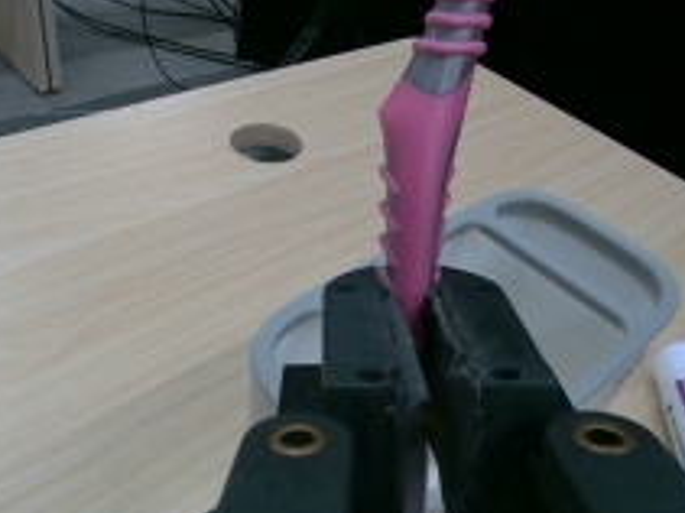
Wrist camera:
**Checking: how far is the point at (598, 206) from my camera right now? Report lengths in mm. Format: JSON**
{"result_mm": 481}

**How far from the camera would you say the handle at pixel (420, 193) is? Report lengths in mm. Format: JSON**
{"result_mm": 97}

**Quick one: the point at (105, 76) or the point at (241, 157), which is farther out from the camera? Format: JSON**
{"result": "point at (105, 76)"}

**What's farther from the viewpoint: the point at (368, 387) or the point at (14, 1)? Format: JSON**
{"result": "point at (14, 1)"}

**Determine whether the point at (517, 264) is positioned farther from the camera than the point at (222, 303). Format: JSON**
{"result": false}

